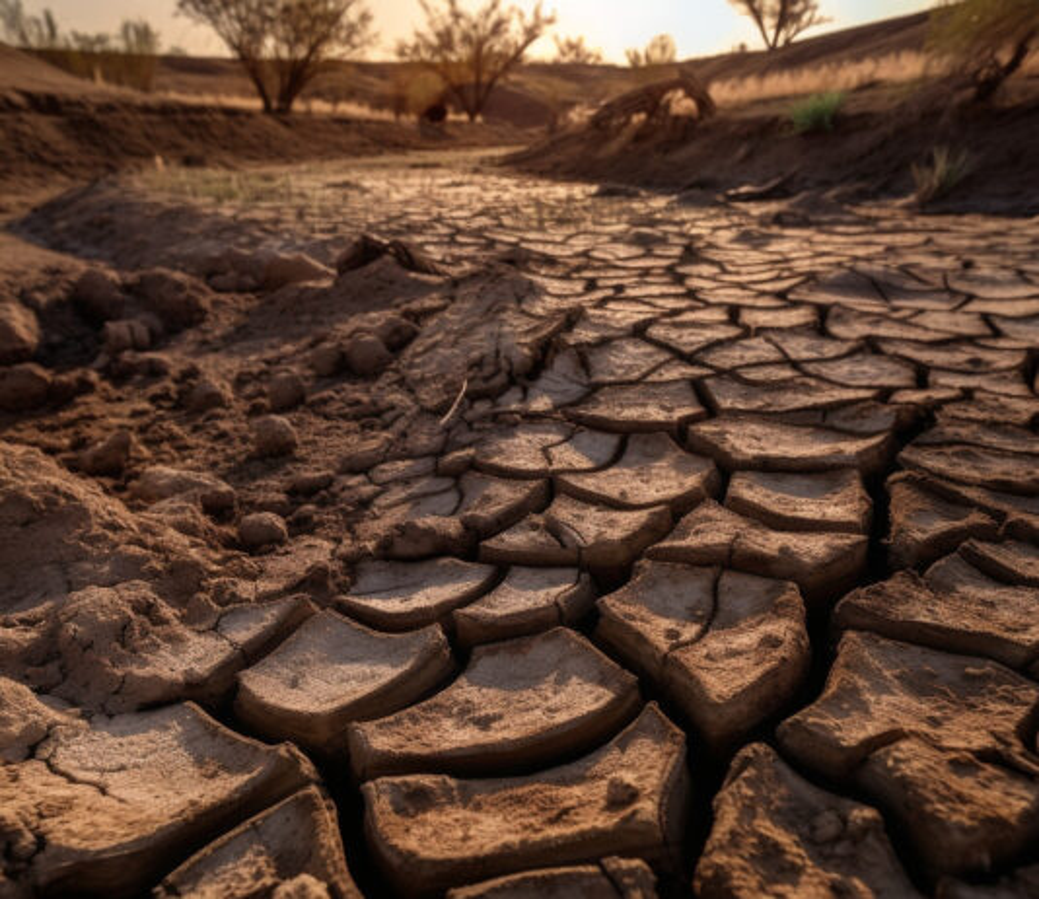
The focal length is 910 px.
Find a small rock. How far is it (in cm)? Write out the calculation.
Pixel: (185, 487)
Edges: (135, 481), (236, 499)
Size in pixels = sqrt((236 - 135)^2 + (499 - 481)^2) = 103 px
Actual size: about 10.2 cm
Depth = focal length * actual size / size in pixels = 910 * 10.2 / 103 = 90.1 cm
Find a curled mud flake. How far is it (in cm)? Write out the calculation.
Pixel: (504, 713)
Edges: (351, 757), (631, 676)
Size in pixels = sqrt((631 - 351)^2 + (757 - 676)^2) = 291 px
Actual size: about 23.7 cm
Depth = focal length * actual size / size in pixels = 910 * 23.7 / 291 = 74.1 cm
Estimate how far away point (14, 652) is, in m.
0.77
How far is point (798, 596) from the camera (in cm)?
77.8
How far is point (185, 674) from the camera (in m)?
0.77
